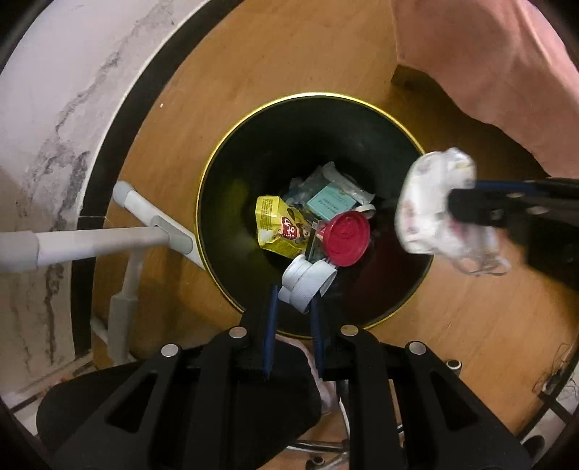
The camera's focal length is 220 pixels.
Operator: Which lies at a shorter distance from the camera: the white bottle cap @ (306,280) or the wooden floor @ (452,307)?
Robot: the white bottle cap
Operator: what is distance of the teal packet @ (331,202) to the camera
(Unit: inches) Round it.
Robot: 14 in
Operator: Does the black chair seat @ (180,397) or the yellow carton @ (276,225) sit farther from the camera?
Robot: the yellow carton
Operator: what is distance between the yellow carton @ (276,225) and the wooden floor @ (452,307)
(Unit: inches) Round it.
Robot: 18 in
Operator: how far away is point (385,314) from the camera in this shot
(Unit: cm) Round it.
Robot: 20 cm
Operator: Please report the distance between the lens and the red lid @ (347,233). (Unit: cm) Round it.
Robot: 34 cm
